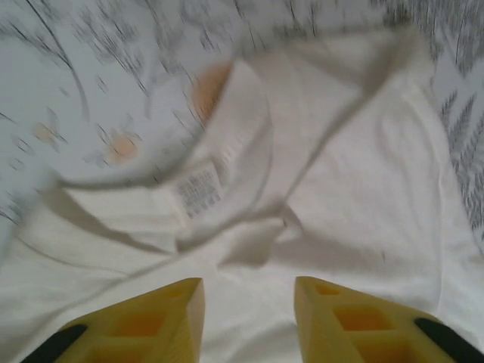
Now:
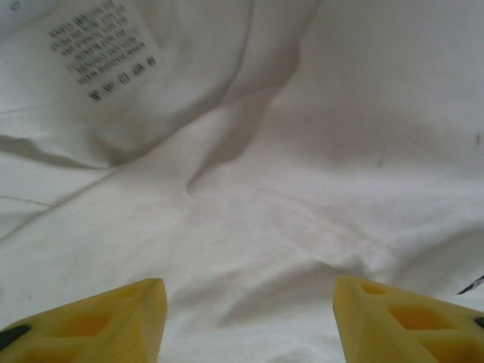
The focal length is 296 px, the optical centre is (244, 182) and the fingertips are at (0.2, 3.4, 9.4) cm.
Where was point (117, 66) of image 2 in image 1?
[202, 200]
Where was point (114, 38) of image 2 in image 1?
[204, 186]
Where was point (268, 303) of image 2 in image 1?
[258, 351]
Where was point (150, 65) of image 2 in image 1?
[217, 199]
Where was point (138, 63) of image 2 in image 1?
[211, 198]
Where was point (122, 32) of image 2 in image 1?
[208, 184]
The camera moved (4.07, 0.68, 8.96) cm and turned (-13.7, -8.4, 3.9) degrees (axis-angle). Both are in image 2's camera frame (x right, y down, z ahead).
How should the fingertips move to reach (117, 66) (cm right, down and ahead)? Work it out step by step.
Same point in image 1: (202, 200)
Lens distortion: small
With the camera's turn undone = (202, 200) rotated by (13.7, 8.4, -3.9) degrees = (244, 130)
Shift in x = 244 - 117 = 127 px
Pixels from centre = 244 - 244 = 0 px
Depth = (focal length * move right - pixels from centre * move ahead) / shift = (296 * 4.07 - 0 * 8.96) / 127 = (1204.72 - 0) / 127 = 1204.72 / 127 = 9.5 cm
Right of the camera = (x - centre x) * depth / focal length = (117 - 244) * 9.5 / 296 = -4.1 cm
Down from the camera = (y - centre y) * depth / focal length = (66 - 182) * 9.5 / 296 = -3.7 cm
From the fingertips = (right, down, depth) - fingertips = (-4.1, -3.7, 9.5) - (0.2, 3.4, 9.4) = (-4.3, -7.1, 0.1) cm
Between the fingers? no
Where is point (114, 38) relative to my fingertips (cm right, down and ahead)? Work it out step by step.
Same point in image 1: (204, 186)
Lens distortion: small
With the camera's turn undone = (204, 186) rotated by (13.7, 8.4, -3.9) degrees = (245, 116)
Shift in x = 245 - 114 = 131 px
Pixels from centre = 245 - 244 = 1 px
Depth = (focal length * move right - pixels from centre * move ahead) / shift = (296 * 4.07 - 1 * 8.96) / 131 = (1204.72 - 8.96) / 131 = 1195.76 / 131 = 9.1 cm
Right of the camera = (x - centre x) * depth / focal length = (114 - 244) * 9.1 / 296 = -4.0 cm
Down from the camera = (y - centre y) * depth / focal length = (38 - 182) * 9.1 / 296 = -4.4 cm
From the fingertips = (right, down, depth) - fingertips = (-4.0, -4.4, 9.1) - (0.2, 3.4, 9.4) = (-4.2, -7.8, -0.3) cm
Between the fingers? no
